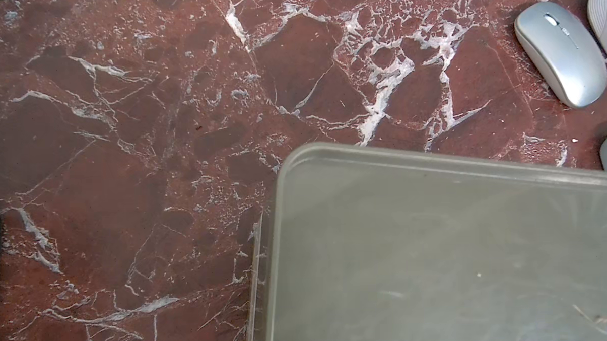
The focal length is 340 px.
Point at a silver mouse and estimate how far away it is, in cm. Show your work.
Location: (556, 40)
Opposite edges: (532, 5), (597, 99)
Span in the image = sqrt((597 - 532)^2 + (99 - 5)^2) = 114 px
Real span: about 11.1 cm
Depth = focal length * real span / span in the image = 340 * 11.1 / 114 = 33.1 cm
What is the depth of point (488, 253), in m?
0.130
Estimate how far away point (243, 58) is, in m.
0.340
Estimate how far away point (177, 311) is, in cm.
30.3
